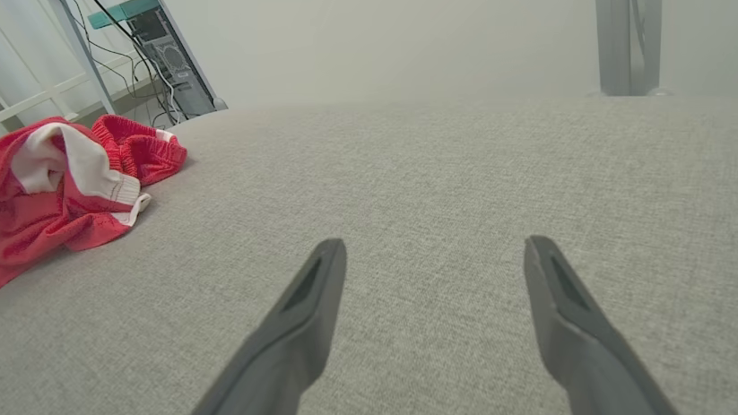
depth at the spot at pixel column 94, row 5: 131.0cm.
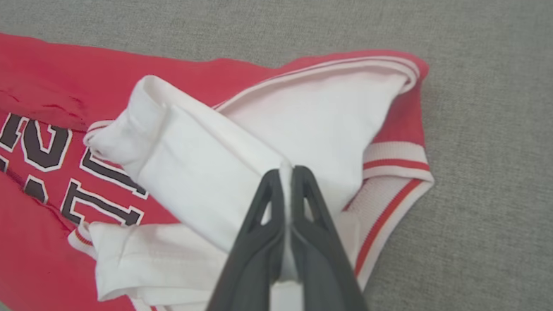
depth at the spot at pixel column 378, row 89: 12.9cm.
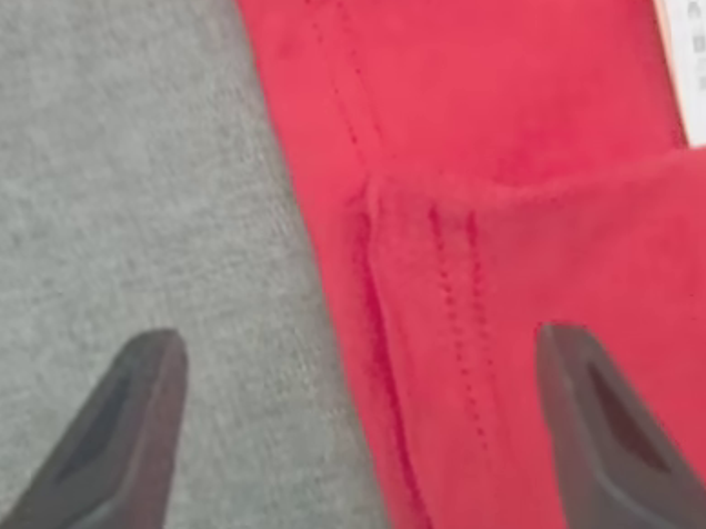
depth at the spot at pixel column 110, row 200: 15.6cm.
